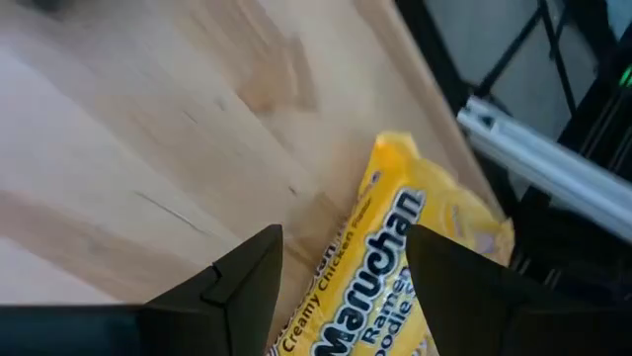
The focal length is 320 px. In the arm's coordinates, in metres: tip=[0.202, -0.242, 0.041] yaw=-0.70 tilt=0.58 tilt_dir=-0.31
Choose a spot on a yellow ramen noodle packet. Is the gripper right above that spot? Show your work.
Yellow ramen noodle packet: at (358, 315)
Where the gripper would land: (285, 208)
Offset right in the picture ≈ 0.017 m
Offset up in the picture ≈ -0.042 m
Picture right, in the arm's axes = (cos(yaw), sin(yaw)) = (cos(-0.70), sin(-0.70)) = (0.765, -0.644)
Picture up, in the arm's axes = (-sin(yaw), cos(yaw)) = (0.644, 0.765)
Move = offset right × picture right + offset up × picture up = 0.017 × (0.765, -0.644) + (-0.042) × (0.644, 0.765) = (-0.014, -0.043) m
Goal = tip + move = (0.202, -0.242) + (-0.014, -0.043) = (0.188, -0.285) m
Length of the move = √((-0.014)² + (-0.043)²) = 0.045 m
Lined up (within 0.02 m)? 0.045 ≥ 0.02, so no
